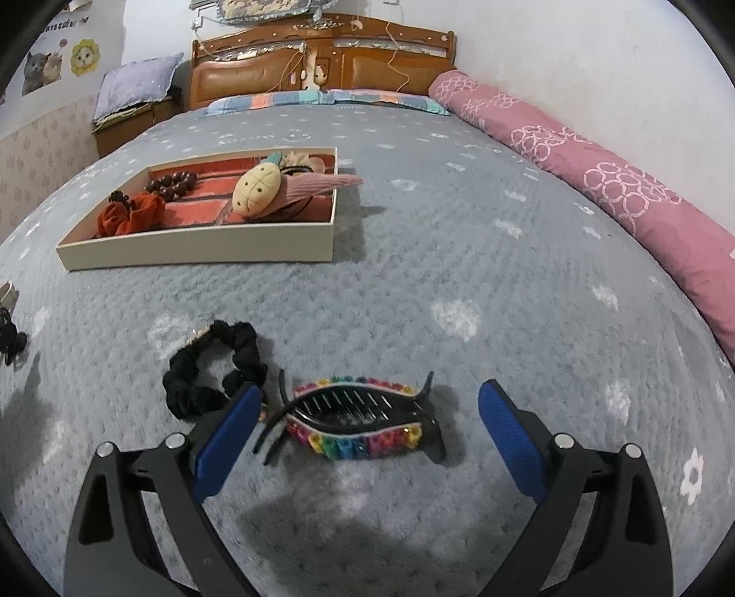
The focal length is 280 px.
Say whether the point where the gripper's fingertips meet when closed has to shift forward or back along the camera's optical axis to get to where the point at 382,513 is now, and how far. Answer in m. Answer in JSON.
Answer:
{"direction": "back", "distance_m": 0.033}

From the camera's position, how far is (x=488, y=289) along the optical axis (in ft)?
0.69

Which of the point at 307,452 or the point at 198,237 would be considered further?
the point at 198,237

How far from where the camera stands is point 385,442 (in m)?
0.11

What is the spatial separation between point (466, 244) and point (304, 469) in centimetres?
23.0

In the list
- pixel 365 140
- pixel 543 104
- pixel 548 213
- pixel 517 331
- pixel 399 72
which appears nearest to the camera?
pixel 517 331

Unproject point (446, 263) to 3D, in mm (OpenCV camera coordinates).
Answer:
(65, -32, 229)

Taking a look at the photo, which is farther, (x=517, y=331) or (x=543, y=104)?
(x=543, y=104)

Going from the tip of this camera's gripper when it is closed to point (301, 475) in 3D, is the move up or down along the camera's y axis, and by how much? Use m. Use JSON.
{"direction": "down", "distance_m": 0.042}

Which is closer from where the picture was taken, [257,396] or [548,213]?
[257,396]

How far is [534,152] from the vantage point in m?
0.64

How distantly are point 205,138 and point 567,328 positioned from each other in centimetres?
87.9

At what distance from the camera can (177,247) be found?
0.19m

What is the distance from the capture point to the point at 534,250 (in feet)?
0.86

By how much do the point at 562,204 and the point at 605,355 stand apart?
360mm

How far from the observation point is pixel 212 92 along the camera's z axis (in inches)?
48.24

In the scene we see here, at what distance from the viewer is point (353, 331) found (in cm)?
17.4

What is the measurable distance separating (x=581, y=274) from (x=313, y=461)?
29.9 cm

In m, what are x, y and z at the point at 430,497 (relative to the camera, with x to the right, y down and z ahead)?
(0.027, 0.087, 0.101)

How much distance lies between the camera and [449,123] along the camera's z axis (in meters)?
0.96

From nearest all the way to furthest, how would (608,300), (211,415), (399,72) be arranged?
1. (211,415)
2. (608,300)
3. (399,72)

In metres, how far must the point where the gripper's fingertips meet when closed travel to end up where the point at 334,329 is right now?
0.05

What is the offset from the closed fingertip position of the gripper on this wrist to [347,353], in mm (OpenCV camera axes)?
(-13, -6, 32)

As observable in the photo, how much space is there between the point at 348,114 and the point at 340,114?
0.03m

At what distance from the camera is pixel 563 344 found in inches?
6.70

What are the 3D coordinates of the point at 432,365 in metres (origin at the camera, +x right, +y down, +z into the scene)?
(0.037, 0.037, 0.157)

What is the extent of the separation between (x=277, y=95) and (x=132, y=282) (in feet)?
4.56
